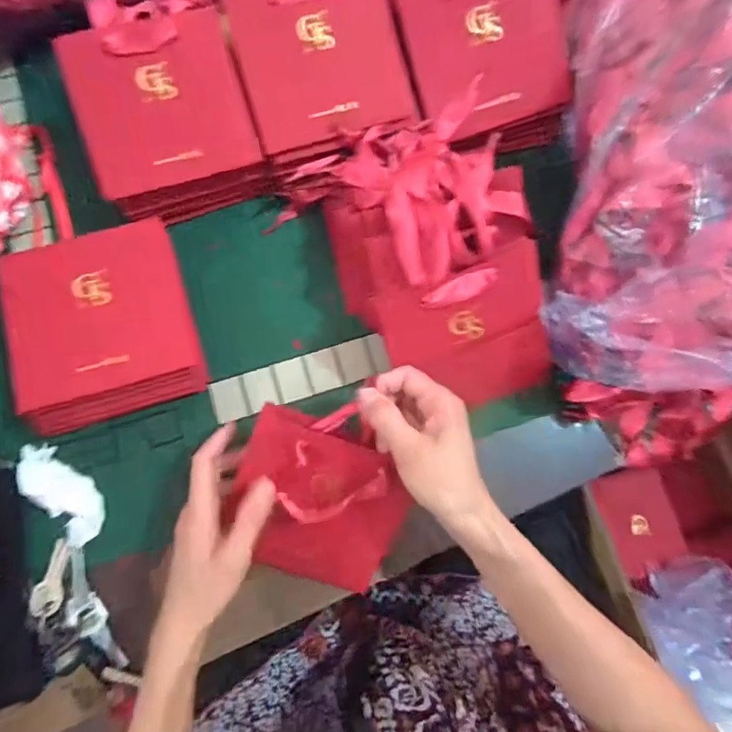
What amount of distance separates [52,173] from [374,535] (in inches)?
18.49

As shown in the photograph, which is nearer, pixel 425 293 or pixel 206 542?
pixel 206 542

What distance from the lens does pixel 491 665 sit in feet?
1.59

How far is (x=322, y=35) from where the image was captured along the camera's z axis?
410 mm

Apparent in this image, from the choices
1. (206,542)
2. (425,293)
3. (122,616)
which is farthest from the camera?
(122,616)

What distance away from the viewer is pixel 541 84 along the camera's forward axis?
1.466ft

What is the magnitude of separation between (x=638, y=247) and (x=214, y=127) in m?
0.36

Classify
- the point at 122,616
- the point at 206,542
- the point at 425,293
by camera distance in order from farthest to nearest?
1. the point at 122,616
2. the point at 425,293
3. the point at 206,542

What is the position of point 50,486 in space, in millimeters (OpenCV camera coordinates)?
(-264, 100, 396)

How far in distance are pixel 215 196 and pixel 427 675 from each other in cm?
48.9

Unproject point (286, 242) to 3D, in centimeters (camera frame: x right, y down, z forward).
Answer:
(-8.1, -12.4, 47.9)

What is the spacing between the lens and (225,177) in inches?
17.88

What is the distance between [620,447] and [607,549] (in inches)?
5.63

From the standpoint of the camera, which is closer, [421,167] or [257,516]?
[257,516]

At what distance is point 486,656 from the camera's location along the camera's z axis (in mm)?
491

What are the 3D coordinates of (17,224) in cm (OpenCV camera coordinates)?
(-34.1, -13.8, 44.6)

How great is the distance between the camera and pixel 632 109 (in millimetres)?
395

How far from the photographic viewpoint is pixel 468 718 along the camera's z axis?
43.2 cm

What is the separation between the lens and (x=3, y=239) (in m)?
0.44

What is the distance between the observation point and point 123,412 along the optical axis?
0.42 meters

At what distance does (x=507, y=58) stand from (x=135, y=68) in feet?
1.09

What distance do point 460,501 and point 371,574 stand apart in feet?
0.48
